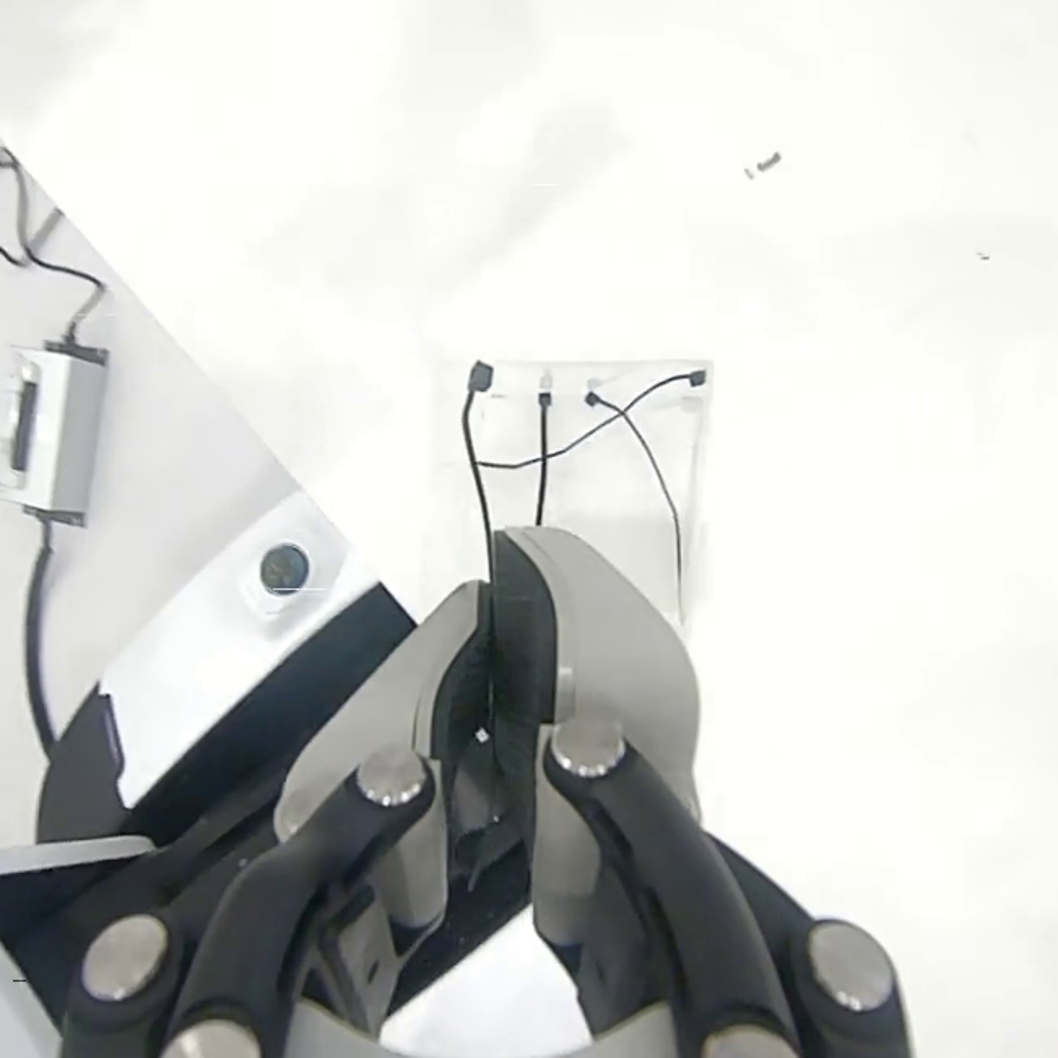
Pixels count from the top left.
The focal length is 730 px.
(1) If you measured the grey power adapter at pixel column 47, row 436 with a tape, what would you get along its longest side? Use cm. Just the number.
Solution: 26.8
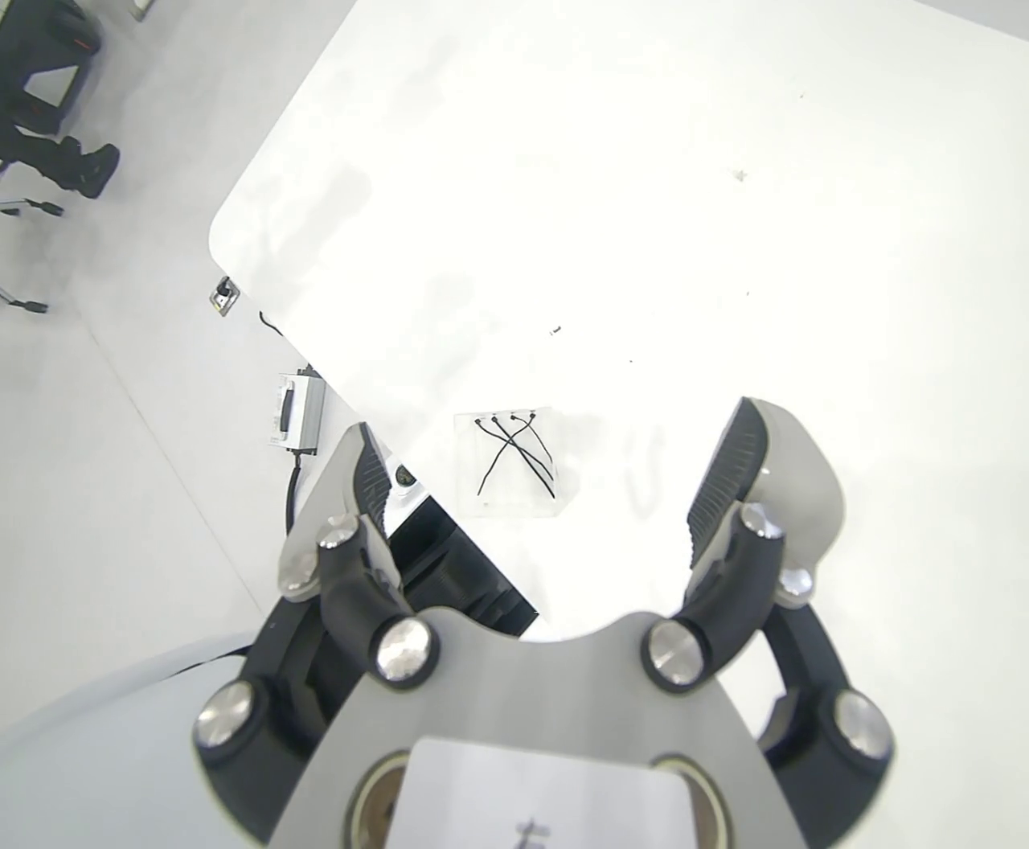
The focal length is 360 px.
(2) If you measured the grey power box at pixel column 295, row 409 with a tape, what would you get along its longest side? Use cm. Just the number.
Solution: 27.7
